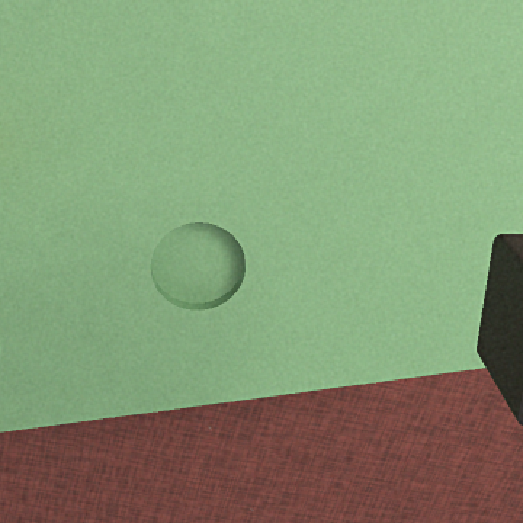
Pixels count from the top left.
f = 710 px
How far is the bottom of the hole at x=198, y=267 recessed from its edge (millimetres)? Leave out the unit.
5
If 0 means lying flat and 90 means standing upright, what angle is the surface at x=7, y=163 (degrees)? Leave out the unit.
0
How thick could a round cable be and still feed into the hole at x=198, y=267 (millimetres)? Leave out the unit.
28
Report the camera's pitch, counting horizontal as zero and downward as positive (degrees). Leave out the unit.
66
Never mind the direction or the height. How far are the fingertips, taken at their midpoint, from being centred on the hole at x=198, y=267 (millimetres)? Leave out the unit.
29
